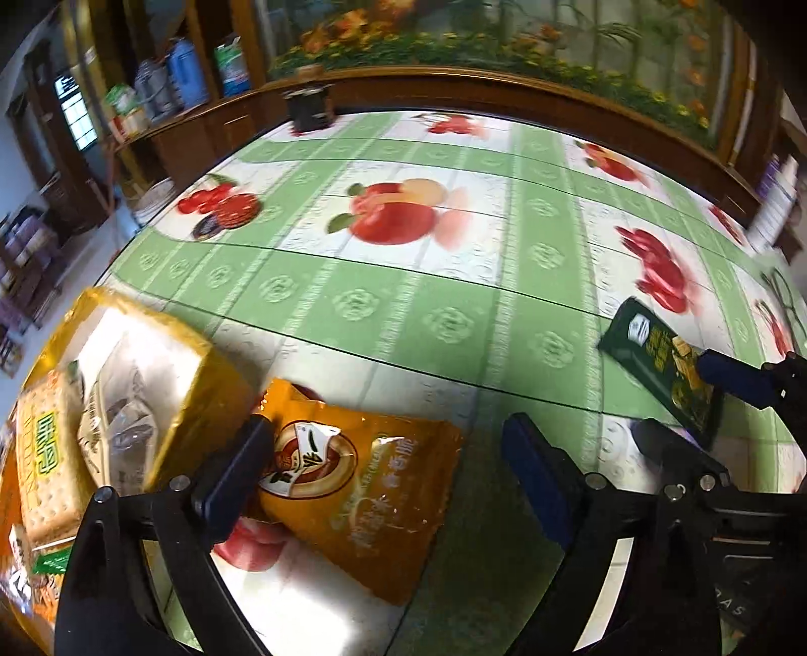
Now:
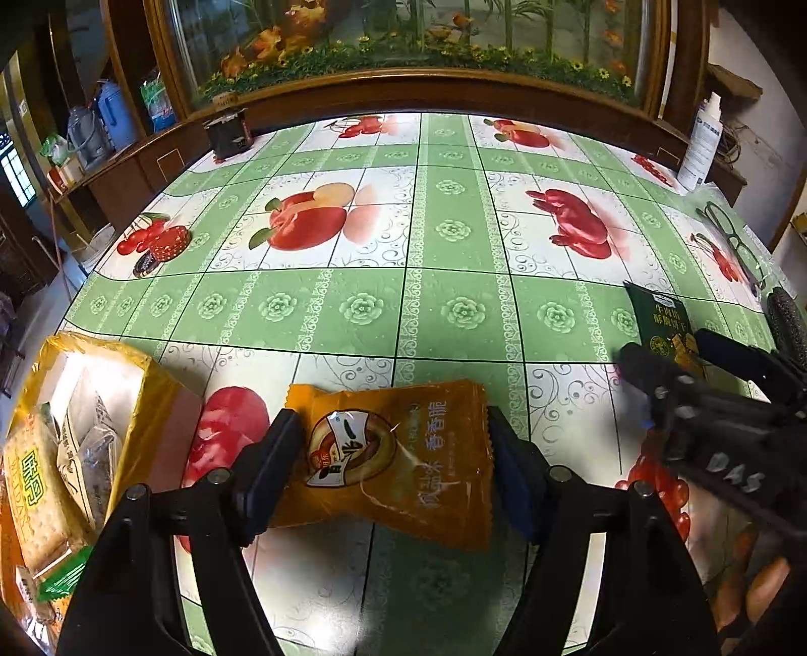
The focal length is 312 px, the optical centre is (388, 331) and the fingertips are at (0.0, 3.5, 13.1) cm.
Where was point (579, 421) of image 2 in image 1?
[637, 481]
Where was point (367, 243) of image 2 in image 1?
[457, 253]
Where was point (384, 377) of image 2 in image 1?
[465, 405]
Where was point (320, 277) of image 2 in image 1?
[404, 280]
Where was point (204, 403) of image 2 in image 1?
[257, 396]
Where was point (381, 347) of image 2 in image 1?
[465, 372]
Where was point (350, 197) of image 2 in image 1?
[440, 198]
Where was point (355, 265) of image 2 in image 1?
[443, 274]
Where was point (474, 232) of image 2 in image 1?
[566, 263]
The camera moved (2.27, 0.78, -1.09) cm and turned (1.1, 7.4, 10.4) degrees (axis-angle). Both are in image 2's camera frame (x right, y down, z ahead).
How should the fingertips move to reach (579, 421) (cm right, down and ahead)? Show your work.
In image 1: (637, 481)
Lens distortion: too large to triangulate
Estimated depth ≈ 11.5 cm
Right of the camera ≈ 8.5 cm
Down from the camera ≈ 4.0 cm
From the fingertips = (right, down, depth) − fingertips = (8.5, 4.0, 11.5) − (0.0, 3.5, 13.1) = (8.5, 0.5, -1.6) cm
Between the fingers? no
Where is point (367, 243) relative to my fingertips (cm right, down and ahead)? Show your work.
In image 1: (457, 253)
Lens distortion: too large to triangulate
Estimated depth ≈ 19.0 cm
Right of the camera = (x − centre x) × depth ÷ focal length = (367 − 388) × 19.0 ÷ 312 = -1.3 cm
Down from the camera = (y − centre y) × depth ÷ focal length = (243 − 331) × 19.0 ÷ 312 = -5.4 cm
From the fingertips = (right, down, depth) − fingertips = (-1.3, -5.4, 19.0) − (0.0, 3.5, 13.1) = (-1.3, -8.9, 5.9) cm
Between the fingers? no
